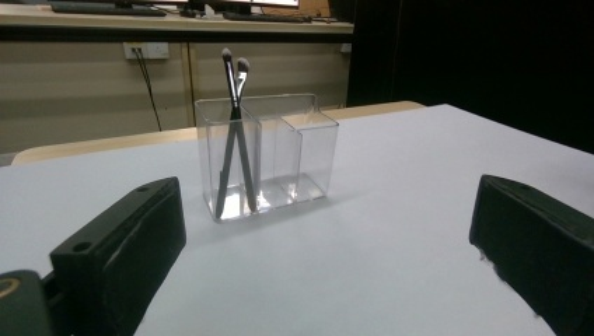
<question>How far is the surface at (412, 198) from where the picture was taken? (in cm) Digits only.</question>
<answer>35.1</answer>
<question>How far does the camera sit from the surface at (441, 231)? (in cm) Digits only.</question>
<answer>30.3</answer>
<question>Where along the depth axis is the surface at (177, 317), counting from the camera? (in cm) Digits only.</question>
<answer>20.3</answer>
<question>Estimate how far from the lens the surface at (187, 35) is. (in cm) Digits only.</question>
<answer>101.5</answer>
